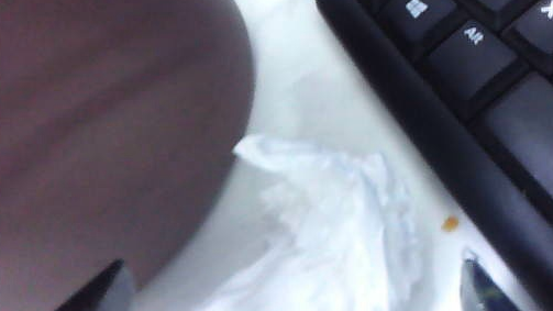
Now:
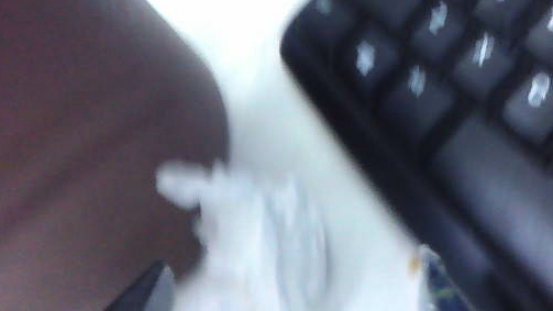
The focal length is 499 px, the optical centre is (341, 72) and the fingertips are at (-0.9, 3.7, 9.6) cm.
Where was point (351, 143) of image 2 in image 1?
[390, 98]
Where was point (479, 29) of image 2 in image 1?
out of view
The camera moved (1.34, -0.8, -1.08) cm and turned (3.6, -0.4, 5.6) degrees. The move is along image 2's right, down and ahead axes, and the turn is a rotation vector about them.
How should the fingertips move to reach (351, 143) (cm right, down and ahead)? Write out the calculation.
In image 1: (390, 98)
Lens distortion: small
Corrected for the turn = (390, 98) rotated by (-3.6, 0.4, -5.6) degrees = (398, 124)
Shift in x = 398 - 351 = 47 px
Pixels from centre = 398 - 341 = 57 px
Depth = (focal length * move right - pixels from centre * move ahead) / shift = (499 * 1.34 - 57 * (-1.08)) / 47 = (668.66 - (-61.56)) / 47 = 730.22 / 47 = 15.5 cm
Right of the camera = (x - centre x) * depth / focal length = (351 - 341) * 15.5 / 499 = 0.3 cm
Down from the camera = (y - centre y) * depth / focal length = (143 - 72) * 15.5 / 499 = 2.2 cm
From the fingertips = (right, down, depth) - fingertips = (0.3, 2.2, 15.5) - (-0.9, 3.7, 9.6) = (1.2, -1.5, 5.9) cm
Is that point where the fingertips would close? no
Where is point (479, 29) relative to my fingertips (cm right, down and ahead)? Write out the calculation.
In image 1: out of view, so can't triangulate
Depth by eye ~ 14.4 cm
Right of the camera = (x - centre x) * depth / focal length = (479 - 341) * 14.4 / 499 = 4.0 cm
Down from the camera = (y - centre y) * depth / focal length = (29 - 72) * 14.4 / 499 = -1.2 cm
From the fingertips = (right, down, depth) - fingertips = (4.0, -1.2, 14.4) - (-0.9, 3.7, 9.6) = (4.9, -4.9, 4.8) cm
Is that point where the fingertips would close? no
